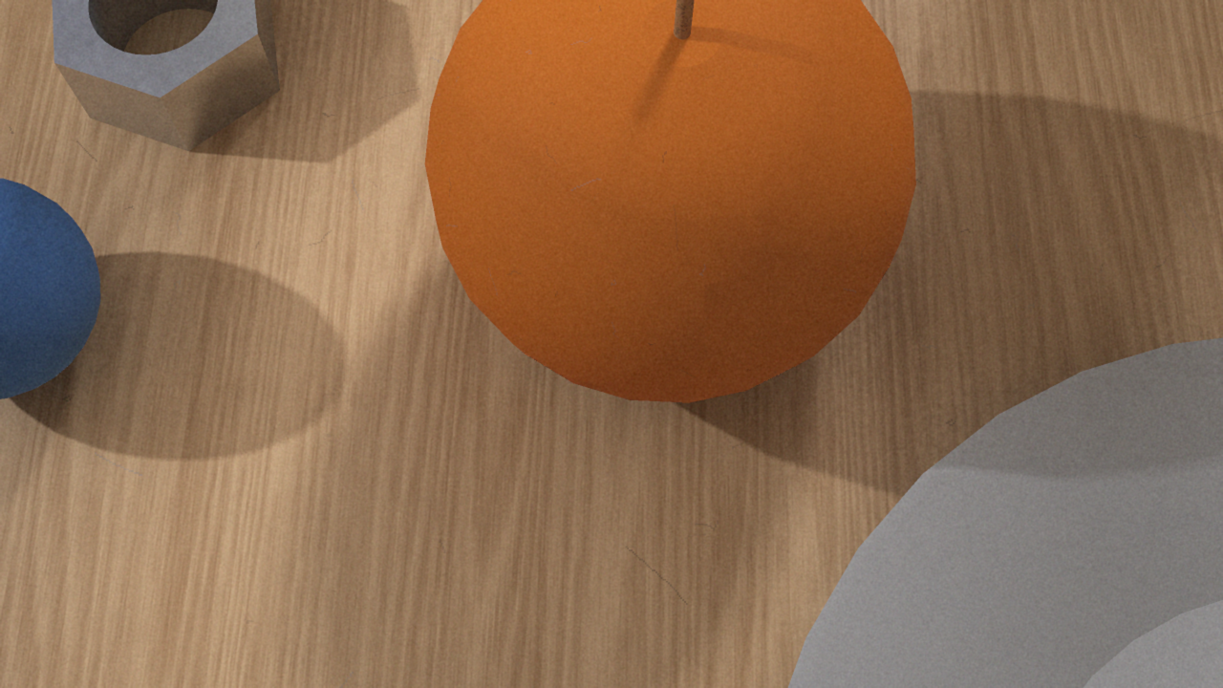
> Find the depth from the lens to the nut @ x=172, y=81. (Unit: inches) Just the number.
10.4
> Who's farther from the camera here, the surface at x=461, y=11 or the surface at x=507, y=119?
surface at x=461, y=11
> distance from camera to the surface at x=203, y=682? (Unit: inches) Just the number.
9.5
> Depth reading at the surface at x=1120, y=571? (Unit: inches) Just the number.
9.6
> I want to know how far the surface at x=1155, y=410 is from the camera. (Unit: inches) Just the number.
9.7
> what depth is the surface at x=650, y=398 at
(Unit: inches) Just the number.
9.2
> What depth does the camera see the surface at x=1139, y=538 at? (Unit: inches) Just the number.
9.6
